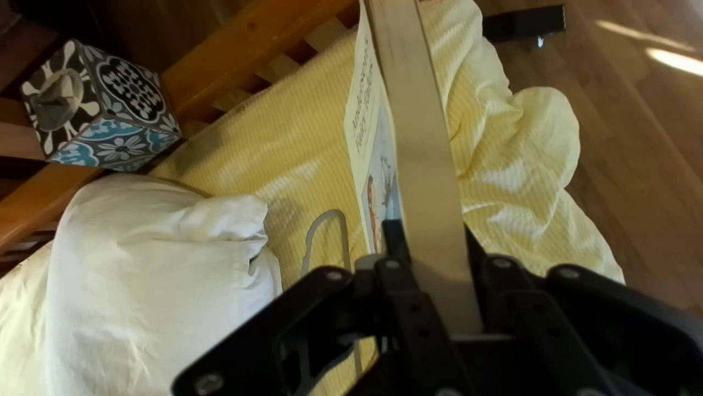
camera proximity the point at (634, 72) vs the point at (613, 267)	the point at (613, 267)
camera proximity the point at (281, 354) vs the point at (470, 77)	the point at (281, 354)
camera proximity the point at (485, 30) vs the point at (294, 195)	the point at (294, 195)
distance camera to the point at (149, 215)	524 mm
the point at (470, 77) ↔ the point at (149, 215) distance	472 mm
